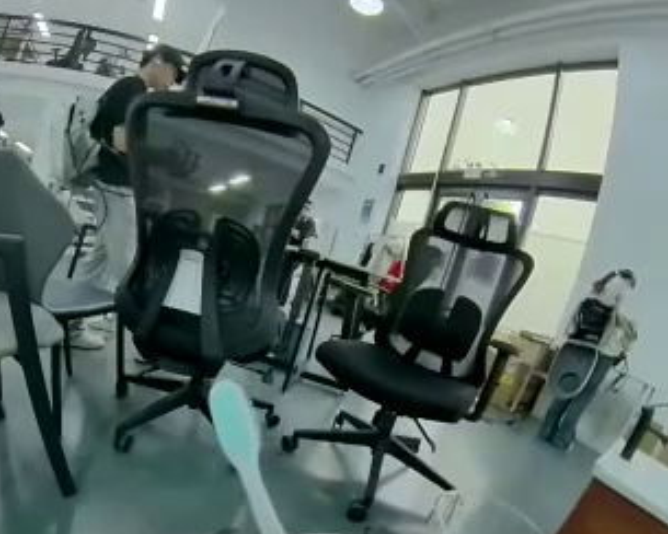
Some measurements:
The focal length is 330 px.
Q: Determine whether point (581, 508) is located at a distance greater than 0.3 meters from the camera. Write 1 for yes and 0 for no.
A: 1
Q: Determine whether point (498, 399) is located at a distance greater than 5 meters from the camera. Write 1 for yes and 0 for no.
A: 0
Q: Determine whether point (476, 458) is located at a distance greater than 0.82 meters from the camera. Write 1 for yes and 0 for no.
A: 1
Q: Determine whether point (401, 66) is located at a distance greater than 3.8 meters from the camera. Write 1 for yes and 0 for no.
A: 1
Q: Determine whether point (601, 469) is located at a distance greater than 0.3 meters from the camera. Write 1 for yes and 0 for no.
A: 1
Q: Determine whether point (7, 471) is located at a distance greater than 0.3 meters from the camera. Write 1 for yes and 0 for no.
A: 1
